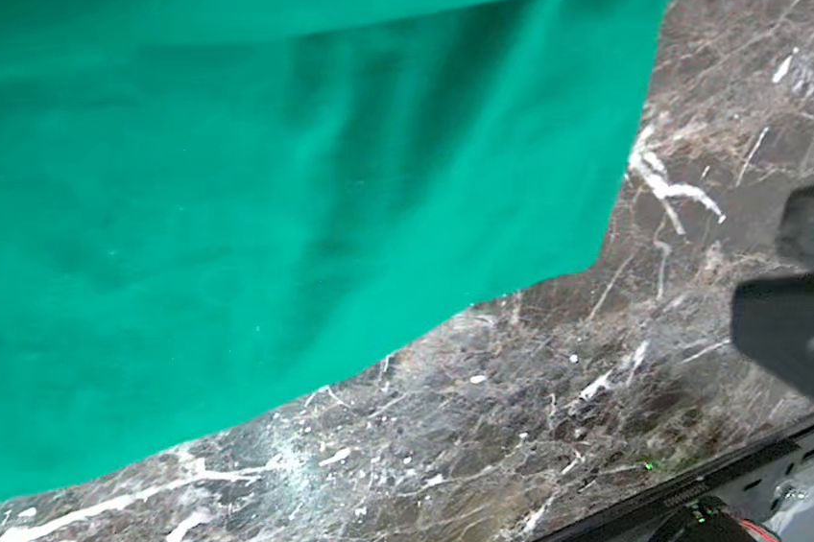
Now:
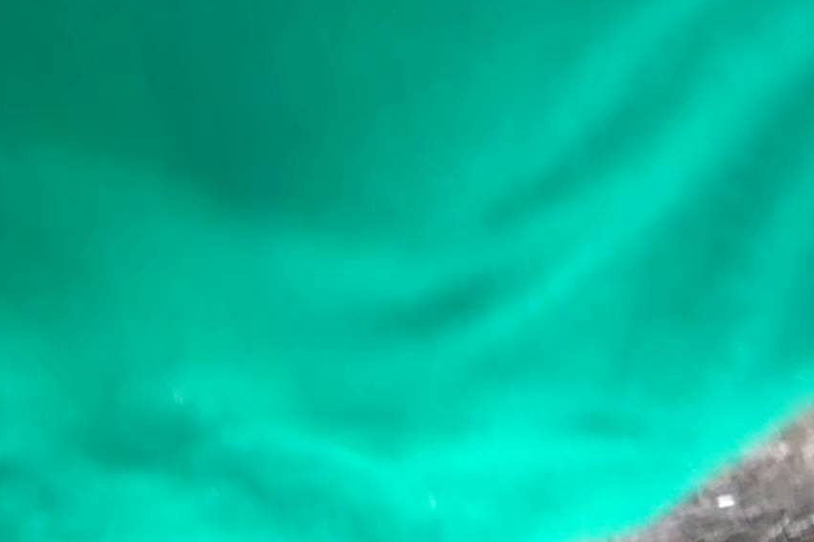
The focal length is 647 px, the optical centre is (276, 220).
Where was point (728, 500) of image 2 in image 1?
[478, 376]
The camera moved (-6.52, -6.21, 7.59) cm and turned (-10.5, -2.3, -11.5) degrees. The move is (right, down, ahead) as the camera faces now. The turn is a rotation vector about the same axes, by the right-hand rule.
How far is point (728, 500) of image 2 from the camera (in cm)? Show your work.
Same point in image 1: (478, 376)
Lens distortion: small, but non-square pixels can throw off triangulation
Depth by eye ≈ 23.0 cm
